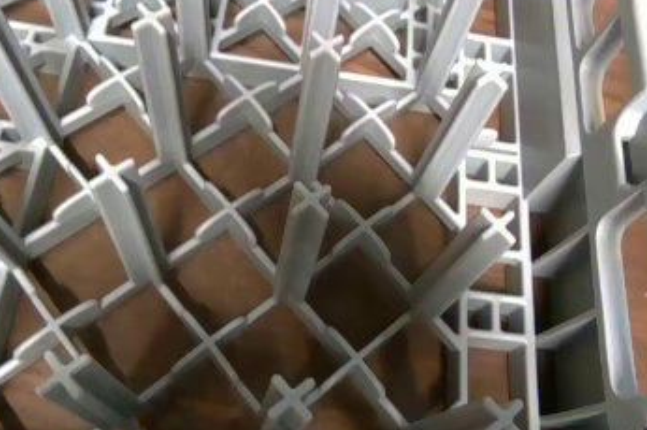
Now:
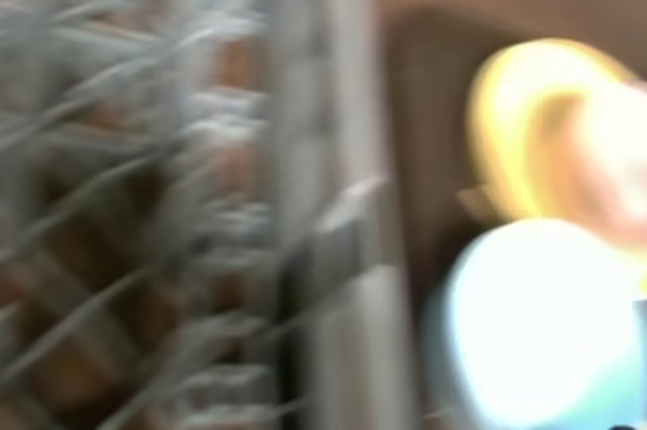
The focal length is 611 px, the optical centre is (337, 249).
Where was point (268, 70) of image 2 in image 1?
[532, 6]
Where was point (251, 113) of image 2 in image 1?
[512, 53]
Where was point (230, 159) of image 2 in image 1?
hidden
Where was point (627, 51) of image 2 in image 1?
out of view
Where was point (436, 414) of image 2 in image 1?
out of view
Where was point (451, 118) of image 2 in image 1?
out of view
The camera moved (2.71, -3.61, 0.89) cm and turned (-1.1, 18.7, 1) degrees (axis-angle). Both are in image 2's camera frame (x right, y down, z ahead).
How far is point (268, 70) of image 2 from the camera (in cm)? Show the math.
Same point in image 1: (532, 6)
Lens distortion: small
With the camera's turn undone = (532, 6) rotated by (1.1, -18.7, -1) degrees = (323, 2)
Shift in y = 2 - 70 = -68 px
Pixels from centre = 2 - 249 = -247 px
Depth = (focal length × move down - pixels from centre × move ahead) / shift = (611 × (-3.61) - (-247) × 0.89) / (-68) = (-2205.71 - (-219.83)) / (-68) = -1985.88 / (-68) = 29.2 cm
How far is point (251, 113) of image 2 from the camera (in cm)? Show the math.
Same point in image 1: (512, 53)
Lens distortion: small
With the camera's turn undone = (512, 53) rotated by (1.1, -18.7, -1) degrees = (305, 46)
Shift in y = 46 - 113 = -67 px
Pixels from centre = 46 - 249 = -203 px
Depth = (focal length × move down - pixels from centre × move ahead) / shift = (611 × (-3.61) - (-203) × 0.89) / (-67) = (-2205.71 - (-180.67)) / (-67) = -2025.04 / (-67) = 30.2 cm
